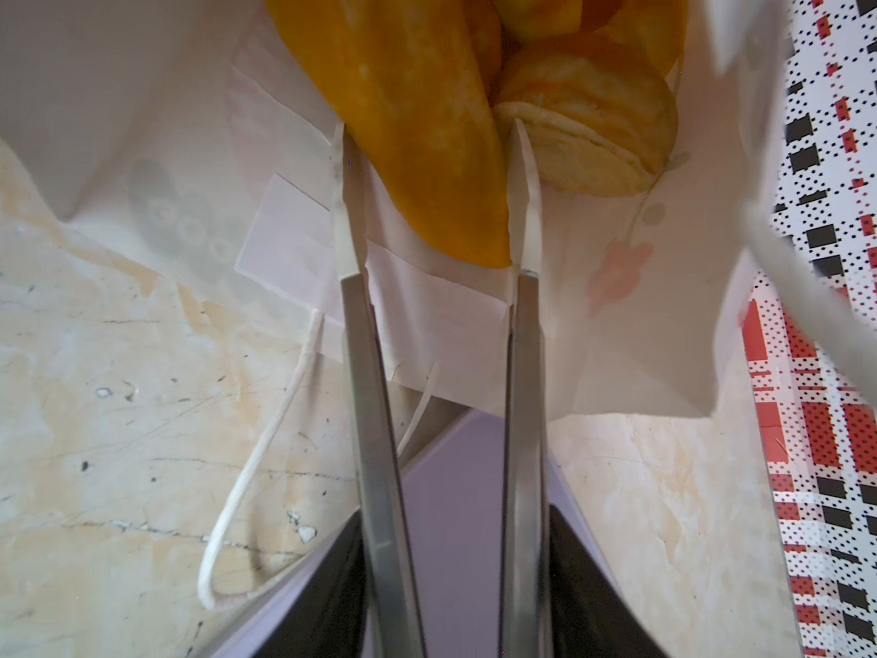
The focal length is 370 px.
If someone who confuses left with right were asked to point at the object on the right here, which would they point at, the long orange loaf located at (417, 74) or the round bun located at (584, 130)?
The long orange loaf
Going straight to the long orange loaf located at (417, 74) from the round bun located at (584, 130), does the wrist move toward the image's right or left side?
Left
